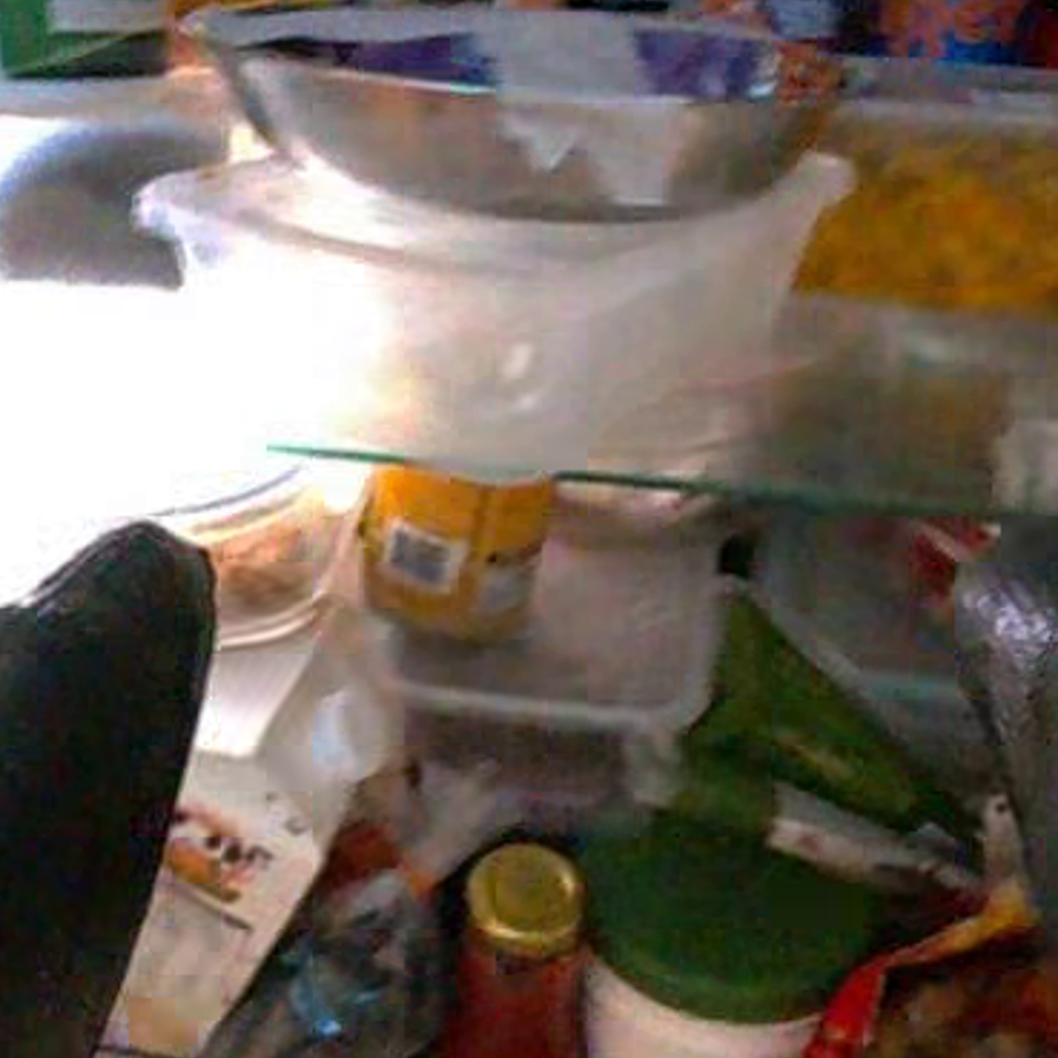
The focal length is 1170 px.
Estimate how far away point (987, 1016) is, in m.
0.36
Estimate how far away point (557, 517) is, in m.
0.47
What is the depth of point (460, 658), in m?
0.41
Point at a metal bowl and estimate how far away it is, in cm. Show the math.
Location: (557, 150)
Endpoints: (238, 98), (819, 129)
Size in pixels = √((819 − 238)² + (129 − 98)²) = 582 px
Real size ≈ 12.2 cm
Depth = focal length × real size ÷ size in pixels = 1170 × 12.2 ÷ 582 = 24.5 cm
